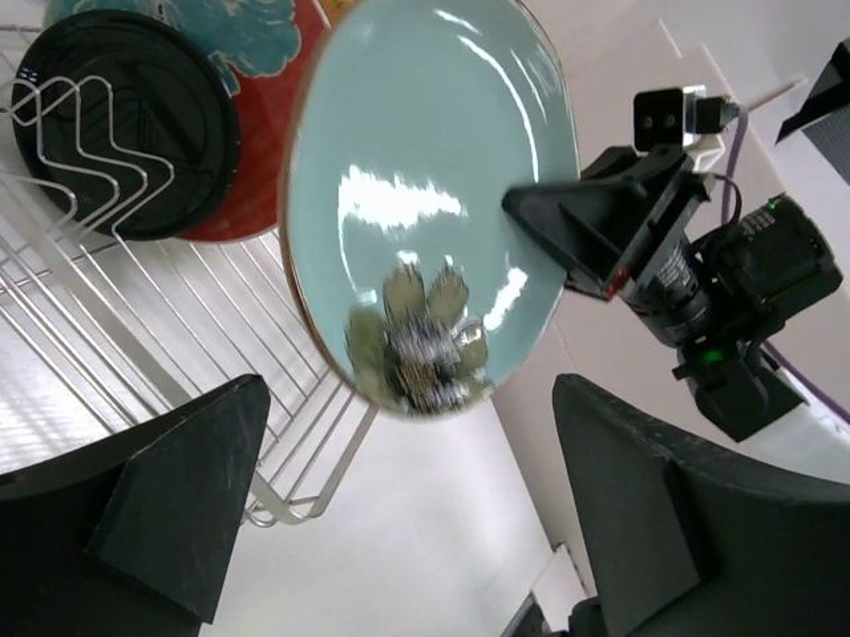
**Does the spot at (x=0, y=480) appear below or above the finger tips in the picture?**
below

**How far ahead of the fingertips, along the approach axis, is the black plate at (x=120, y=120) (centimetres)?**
about 24.4 centimetres

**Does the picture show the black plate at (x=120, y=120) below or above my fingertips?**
above

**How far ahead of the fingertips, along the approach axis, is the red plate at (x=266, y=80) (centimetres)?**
about 28.8 centimetres

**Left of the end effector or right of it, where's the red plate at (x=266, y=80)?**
left

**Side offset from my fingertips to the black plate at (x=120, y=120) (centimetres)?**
left: 20.1 centimetres

